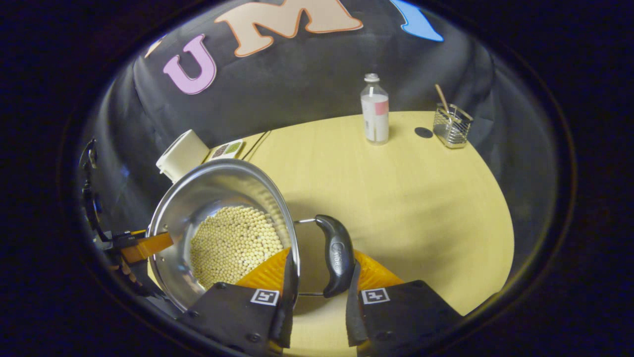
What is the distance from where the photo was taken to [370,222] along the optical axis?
0.256 m

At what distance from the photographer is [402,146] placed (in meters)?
0.341

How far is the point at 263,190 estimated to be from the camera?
0.562 ft

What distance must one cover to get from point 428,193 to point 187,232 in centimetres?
45.7

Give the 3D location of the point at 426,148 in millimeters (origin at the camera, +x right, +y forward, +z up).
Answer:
(267, 315, 95)

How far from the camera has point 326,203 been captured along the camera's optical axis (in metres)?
0.306

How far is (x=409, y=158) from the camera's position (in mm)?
313

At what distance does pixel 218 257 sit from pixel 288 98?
0.512 metres

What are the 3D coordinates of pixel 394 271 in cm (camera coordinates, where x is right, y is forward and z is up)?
(11.7, 18.7, -15.5)

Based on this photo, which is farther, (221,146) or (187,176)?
(221,146)

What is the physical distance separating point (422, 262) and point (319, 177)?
11.12 inches

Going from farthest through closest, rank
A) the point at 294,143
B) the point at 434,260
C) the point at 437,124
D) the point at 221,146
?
the point at 221,146, the point at 294,143, the point at 437,124, the point at 434,260

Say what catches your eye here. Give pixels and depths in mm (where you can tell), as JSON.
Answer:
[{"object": "wire utensil holder", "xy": [452, 130]}, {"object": "bottle", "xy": [375, 109], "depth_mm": 285}]

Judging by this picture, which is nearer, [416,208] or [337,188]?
[416,208]

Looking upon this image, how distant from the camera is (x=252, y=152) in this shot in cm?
50.2

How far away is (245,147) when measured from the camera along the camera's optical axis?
53.9 cm

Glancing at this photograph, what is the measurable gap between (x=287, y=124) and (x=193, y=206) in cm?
45.0

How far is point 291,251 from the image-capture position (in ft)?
0.377
